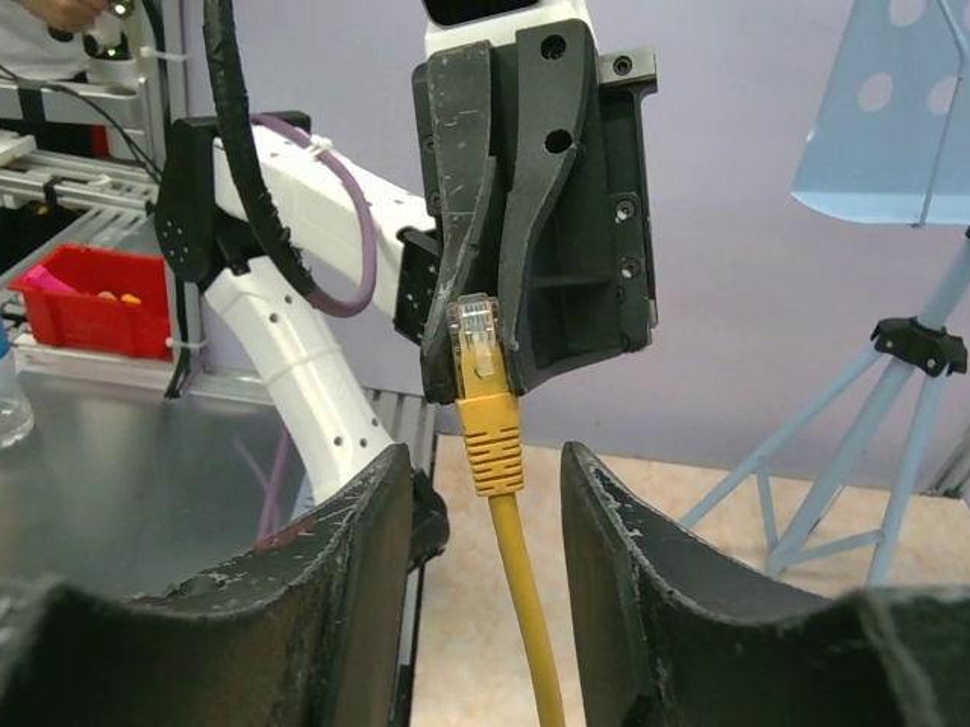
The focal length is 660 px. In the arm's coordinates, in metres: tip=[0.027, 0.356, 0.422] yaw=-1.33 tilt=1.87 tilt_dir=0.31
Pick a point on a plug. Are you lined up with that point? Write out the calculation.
Plug: at (476, 336)
Where the gripper would land if it went straight down: (487, 458)
Error right in the image ≈ -0.007 m
Error up in the image ≈ 0.012 m
Image right, in the arm's axes = (cos(yaw), sin(yaw)) = (cos(-1.33), sin(-1.33)) = (0.238, -0.971)
Image up, in the arm's axes = (-sin(yaw), cos(yaw)) = (0.971, 0.238)
Move = error right · image right + error up · image up = -0.007 · (0.238, -0.971) + 0.012 · (0.971, 0.238) = (0.010, 0.010) m
Target = tip + move = (0.027, 0.356) + (0.010, 0.010) = (0.037, 0.366) m
Length of the move = √(0.010² + 0.010²) = 0.014 m
Lined up (within 0.02 m)? 0.014 < 0.02, so yes
